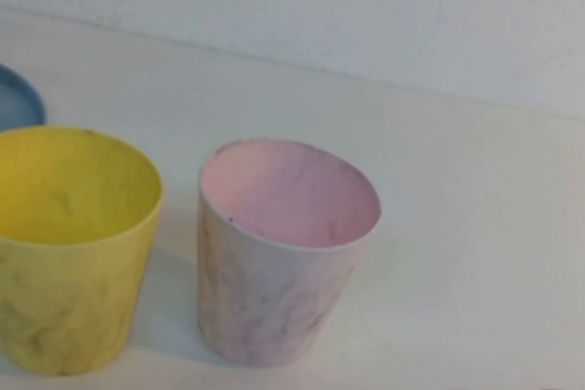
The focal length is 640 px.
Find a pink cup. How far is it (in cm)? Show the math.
Position in the image: (289, 214)
Edges: (283, 363), (292, 143)
Size in pixels = √((292 − 283)² + (363 − 143)²) = 220 px
Real size ≈ 10.2 cm
Depth = focal length × real size / size in pixels = 640 × 10.2 / 220 = 29.7 cm
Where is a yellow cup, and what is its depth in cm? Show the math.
Position in the image: (55, 206)
Edges: (34, 128), (110, 360)
Size in pixels = √((110 − 34)² + (360 − 128)²) = 244 px
Real size ≈ 10.3 cm
Depth = focal length × real size / size in pixels = 640 × 10.3 / 244 = 27.0 cm
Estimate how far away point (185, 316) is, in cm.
31.8
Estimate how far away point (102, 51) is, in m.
0.53
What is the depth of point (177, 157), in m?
0.43
